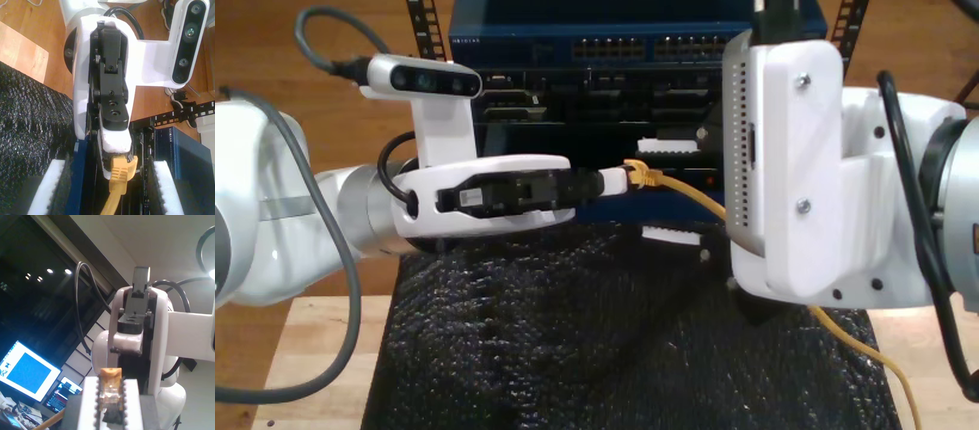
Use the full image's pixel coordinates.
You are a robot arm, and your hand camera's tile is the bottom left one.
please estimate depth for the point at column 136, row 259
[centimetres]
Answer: Approximately 228.6 cm
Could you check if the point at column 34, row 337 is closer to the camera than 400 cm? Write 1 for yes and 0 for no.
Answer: 1
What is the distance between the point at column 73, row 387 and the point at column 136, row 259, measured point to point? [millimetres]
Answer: Approximately 1164 mm
